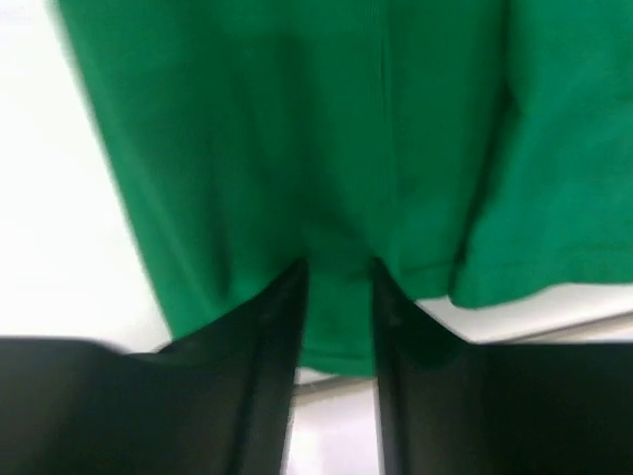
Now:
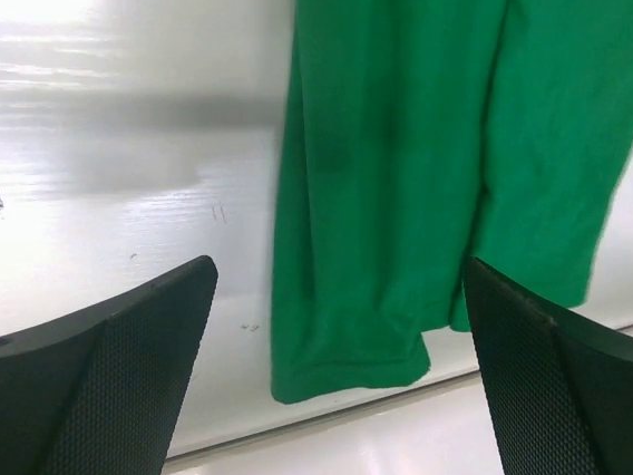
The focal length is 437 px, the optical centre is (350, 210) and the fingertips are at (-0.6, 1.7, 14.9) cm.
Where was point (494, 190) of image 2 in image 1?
[524, 99]
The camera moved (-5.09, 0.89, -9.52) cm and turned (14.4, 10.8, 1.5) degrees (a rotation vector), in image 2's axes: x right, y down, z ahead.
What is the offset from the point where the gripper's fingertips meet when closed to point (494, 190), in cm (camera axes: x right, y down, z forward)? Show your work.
Same point in image 1: (524, 99)
Lens distortion: small
With the camera's turn undone = (524, 99) rotated by (-14.4, -10.8, -1.5) degrees = (429, 211)
Shift in x = 429 - 494 = -65 px
Pixels from centre = 429 - 350 = 79 px
Depth = (focal length * move right - pixels from centre * move ahead) / shift = (437 * (-5.09) - 79 * (-9.52)) / (-65) = (-2224.33 - (-752.08)) / (-65) = -1472.25 / (-65) = 22.6 cm
Right of the camera = (x - centre x) * depth / focal length = (494 - 350) * 22.6 / 437 = 7.4 cm
Down from the camera = (y - centre y) * depth / focal length = (190 - 210) * 22.6 / 437 = -1.0 cm
From the fingertips = (right, down, depth) - fingertips = (7.4, -1.0, 22.6) - (-0.6, 1.7, 14.9) = (8.0, -2.7, 7.7) cm
Between the fingers? no
